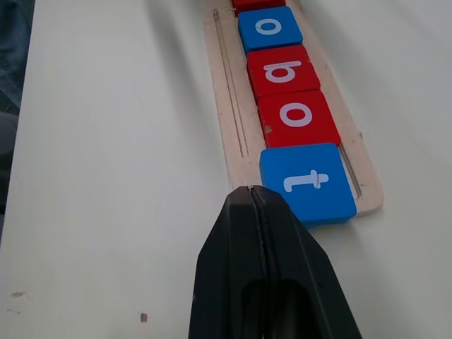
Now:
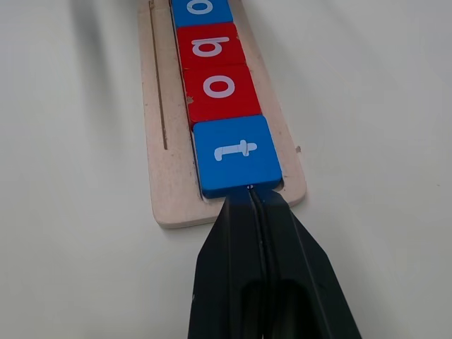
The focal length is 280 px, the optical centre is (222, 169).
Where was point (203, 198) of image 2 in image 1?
hidden
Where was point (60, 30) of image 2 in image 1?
[131, 51]
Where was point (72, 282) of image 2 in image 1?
[159, 288]
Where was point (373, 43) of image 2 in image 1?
[436, 57]
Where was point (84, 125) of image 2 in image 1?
[160, 141]
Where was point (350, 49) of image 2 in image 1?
[412, 64]
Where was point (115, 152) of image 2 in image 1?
[190, 167]
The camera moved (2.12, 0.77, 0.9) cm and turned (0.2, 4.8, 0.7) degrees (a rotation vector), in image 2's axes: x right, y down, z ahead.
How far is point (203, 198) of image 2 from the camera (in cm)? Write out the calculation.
Same point in image 1: hidden, so can't triangulate
Depth by eye: about 10.9 cm
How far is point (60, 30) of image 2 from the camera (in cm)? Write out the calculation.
Same point in image 1: (131, 51)
Lens distortion: small
Corrected for the turn = (131, 51) rotated by (-0.2, -4.8, -0.7) degrees = (103, 50)
Parallax in x = 103 - 60 = 43 px
Pixels from centre = 103 - 222 = -119 px
Depth = (focal length * move right - pixels from centre * move ahead) / parallax = (280 * 2.12 - (-119) * 0.9) / 43 = (593.6 - (-107.1)) / 43 = 700.7 / 43 = 16.3 cm
